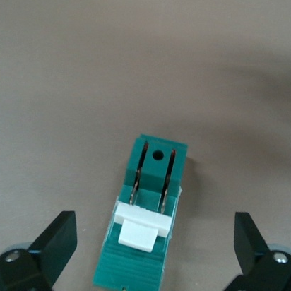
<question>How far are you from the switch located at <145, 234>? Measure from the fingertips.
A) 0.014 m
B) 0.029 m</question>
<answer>A)</answer>
